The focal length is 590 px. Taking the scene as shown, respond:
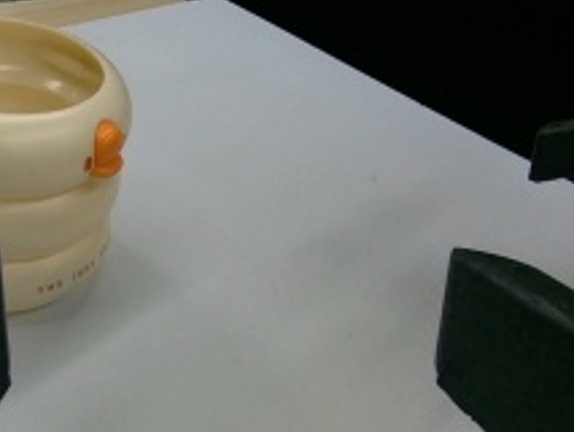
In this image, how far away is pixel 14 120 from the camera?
0.194m

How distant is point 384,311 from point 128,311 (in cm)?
14.4

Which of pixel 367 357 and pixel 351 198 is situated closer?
pixel 367 357

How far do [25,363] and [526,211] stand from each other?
376mm

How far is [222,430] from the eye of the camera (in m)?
0.247

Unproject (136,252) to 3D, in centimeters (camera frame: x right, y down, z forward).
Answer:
(-8.3, 2.0, 31.1)

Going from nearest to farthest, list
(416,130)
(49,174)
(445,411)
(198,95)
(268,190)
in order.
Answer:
(49,174), (445,411), (268,190), (198,95), (416,130)

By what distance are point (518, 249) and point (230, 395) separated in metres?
0.250

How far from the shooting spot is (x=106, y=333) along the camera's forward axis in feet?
0.867

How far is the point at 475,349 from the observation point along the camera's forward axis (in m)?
0.092

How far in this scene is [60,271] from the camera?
0.791ft

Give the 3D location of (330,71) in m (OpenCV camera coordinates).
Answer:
(0.037, -0.135, 0.571)

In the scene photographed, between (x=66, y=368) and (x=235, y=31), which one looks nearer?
(x=66, y=368)

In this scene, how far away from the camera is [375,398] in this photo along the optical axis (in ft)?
0.953

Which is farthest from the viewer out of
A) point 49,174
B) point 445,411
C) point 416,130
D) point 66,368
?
point 416,130

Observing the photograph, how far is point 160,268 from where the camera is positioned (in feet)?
1.010

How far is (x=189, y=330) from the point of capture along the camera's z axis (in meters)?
0.283

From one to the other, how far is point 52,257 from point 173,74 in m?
0.279

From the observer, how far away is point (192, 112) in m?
0.443

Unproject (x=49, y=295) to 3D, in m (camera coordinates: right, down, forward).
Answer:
(-0.105, 0.035, 0.244)

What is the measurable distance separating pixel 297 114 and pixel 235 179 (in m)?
0.118

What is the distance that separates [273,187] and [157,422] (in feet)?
0.643

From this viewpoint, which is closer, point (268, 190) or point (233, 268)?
point (233, 268)
